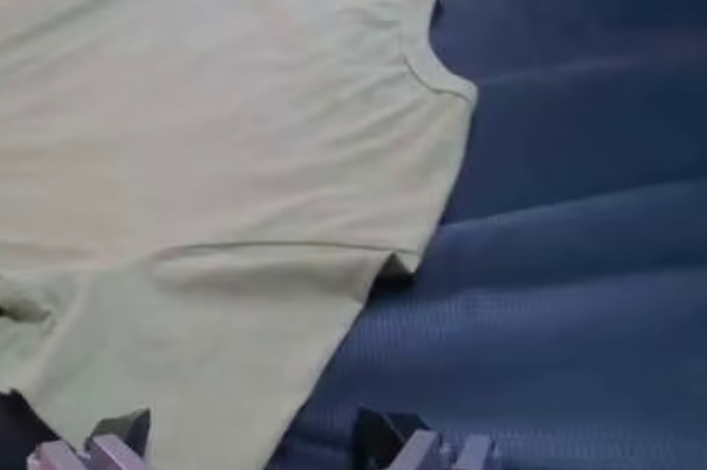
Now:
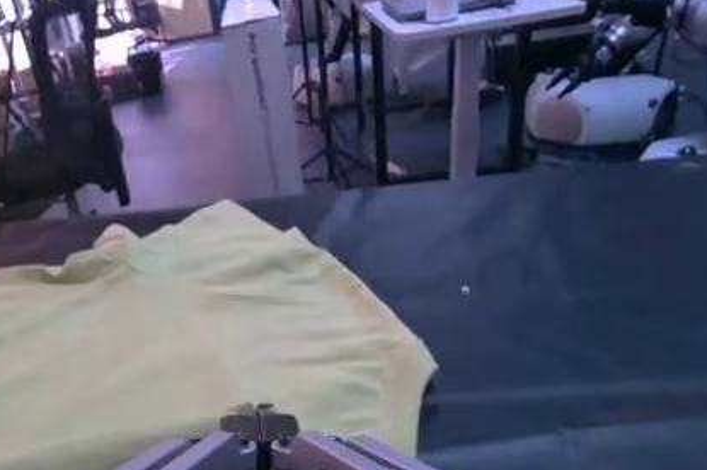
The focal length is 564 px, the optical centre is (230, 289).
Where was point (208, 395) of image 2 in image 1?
[262, 78]
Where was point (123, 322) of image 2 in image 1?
[179, 32]
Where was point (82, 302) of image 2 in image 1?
[138, 18]
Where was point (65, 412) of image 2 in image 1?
[145, 96]
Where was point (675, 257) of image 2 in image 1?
out of view
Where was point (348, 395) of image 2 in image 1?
[376, 73]
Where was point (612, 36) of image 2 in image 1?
out of view
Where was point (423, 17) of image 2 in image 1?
out of view
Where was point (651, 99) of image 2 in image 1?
out of view
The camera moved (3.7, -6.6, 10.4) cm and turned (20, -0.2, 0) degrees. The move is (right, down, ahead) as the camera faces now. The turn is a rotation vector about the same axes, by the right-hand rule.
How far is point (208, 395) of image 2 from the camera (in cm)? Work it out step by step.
In image 1: (262, 78)
Lens distortion: small
With the camera's turn undone = (262, 78) rotated by (-20, 0.2, 0) degrees = (262, 284)
Disparity in y = 284 - 395 = -111 px
Pixels from centre = 284 - 289 = -5 px
Depth = (focal length · move down - pixels from centre · move ahead) / disparity = (564 · (-6.6) - (-5) · 10.4) / (-111) = (-3722.4 - (-52)) / (-111) = -3670.4 / (-111) = 33.1 cm
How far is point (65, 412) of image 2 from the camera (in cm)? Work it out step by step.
In image 1: (145, 96)
Lens distortion: small
With the camera's turn undone = (145, 96) rotated by (-20, 0.2, 0) degrees = (152, 300)
Disparity in y = 300 - 412 = -112 px
Pixels from centre = 300 - 289 = 11 px
Depth = (focal length · move down - pixels from centre · move ahead) / disparity = (564 · (-6.6) - 11 · 10.4) / (-112) = (-3722.4 - 114.4) / (-112) = -3836.8 / (-112) = 34.3 cm
